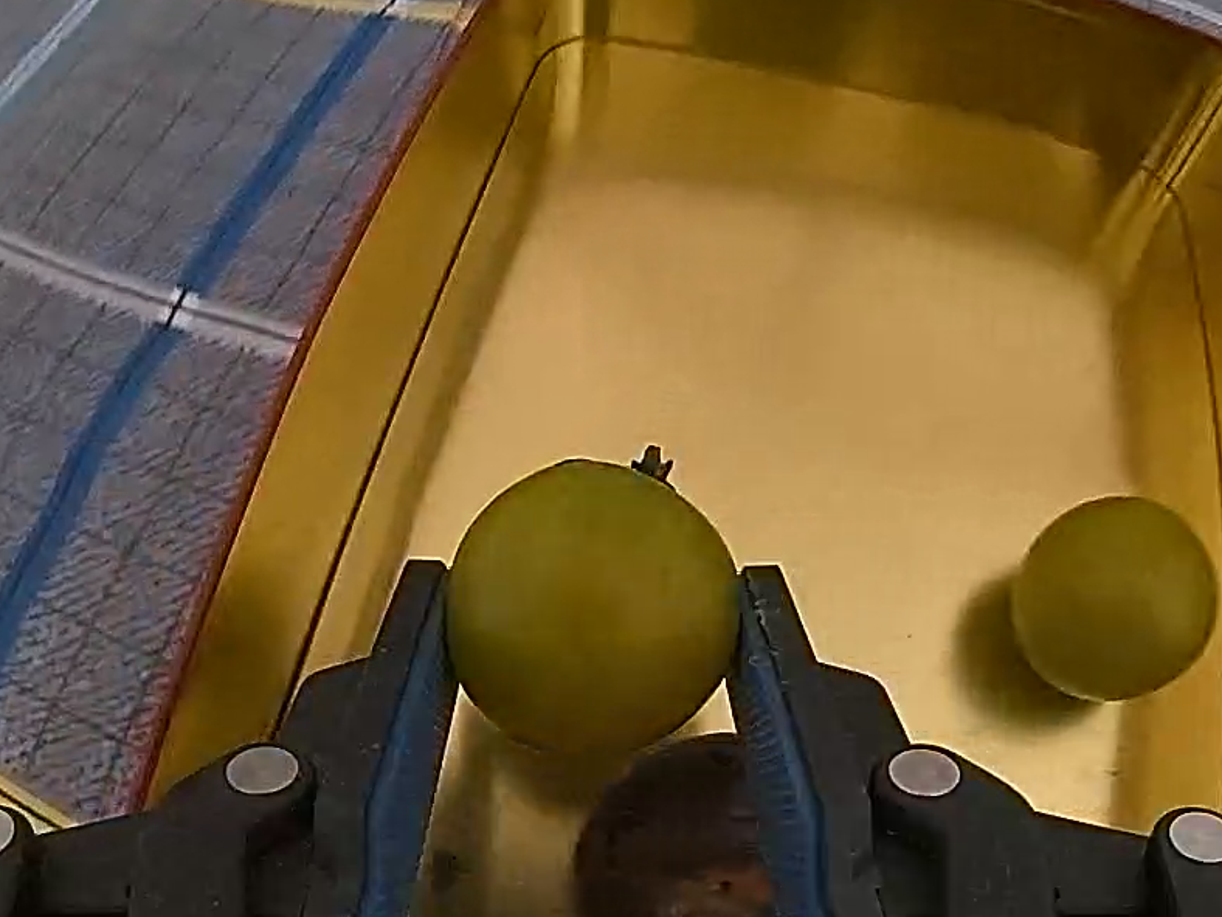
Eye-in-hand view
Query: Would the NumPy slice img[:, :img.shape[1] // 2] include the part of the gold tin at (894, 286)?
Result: No.
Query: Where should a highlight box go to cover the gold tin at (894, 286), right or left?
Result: Right.
